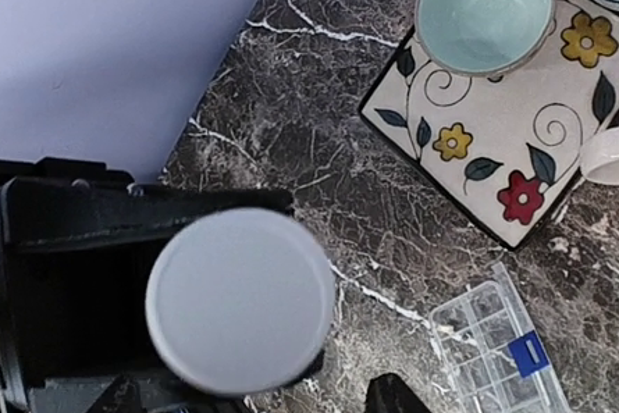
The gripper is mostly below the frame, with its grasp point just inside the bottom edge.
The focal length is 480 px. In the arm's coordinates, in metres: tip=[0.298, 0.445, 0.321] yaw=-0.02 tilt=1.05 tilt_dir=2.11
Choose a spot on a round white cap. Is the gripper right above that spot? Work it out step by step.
Round white cap: pixel (241, 302)
Going straight down, the gripper lands at: (512, 340)
Offset right in the picture ≈ 0.022 m, after correcting for the viewing angle (in raw pixels, the point is left of the landing spot)
Offset up in the picture ≈ 0.019 m
Picture right, in the arm's axes = (cos(yaw), sin(yaw)) = (cos(-0.02), sin(-0.02)) = (1.000, -0.020)
Picture up, in the arm's axes = (-sin(yaw), cos(yaw)) = (0.020, 1.000)
Move = offset right × picture right + offset up × picture up = 0.022 × (1.000, -0.020) + 0.019 × (0.020, 1.000) = (0.022, 0.019) m
Goal = tip + move = (0.298, 0.445) + (0.022, 0.019) = (0.320, 0.464) m
Length of the move = √(0.022² + 0.019²) = 0.029 m
Lined up (within 0.02 m)? 0.029 ≥ 0.02, so no
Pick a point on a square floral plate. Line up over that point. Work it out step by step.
Square floral plate: pixel (505, 149)
Going straight down, the gripper lands at: (512, 340)
Offset right in the picture ≈ -0.001 m
Offset up in the picture ≈ 0.147 m
Picture right, in the arm's axes = (cos(yaw), sin(yaw)) = (cos(-0.02), sin(-0.02)) = (1.000, -0.020)
Picture up, in the arm's axes = (-sin(yaw), cos(yaw)) = (0.020, 1.000)
Move = offset right × picture right + offset up × picture up = -0.001 × (1.000, -0.020) + 0.147 × (0.020, 1.000) = (0.002, 0.147) m
Goal = tip + move = (0.298, 0.445) + (0.002, 0.147) = (0.300, 0.592) m
Length of the move = √(0.002² + 0.147²) = 0.147 m
Lined up to begin with (within 0.02 m)? 0.147 ≥ 0.02, so no
